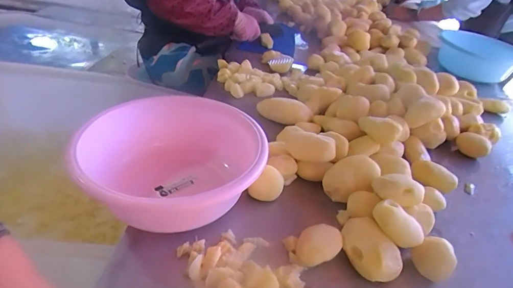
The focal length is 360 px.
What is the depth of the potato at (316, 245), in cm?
50.8
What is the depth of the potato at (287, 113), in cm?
79.3
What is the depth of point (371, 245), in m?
0.48
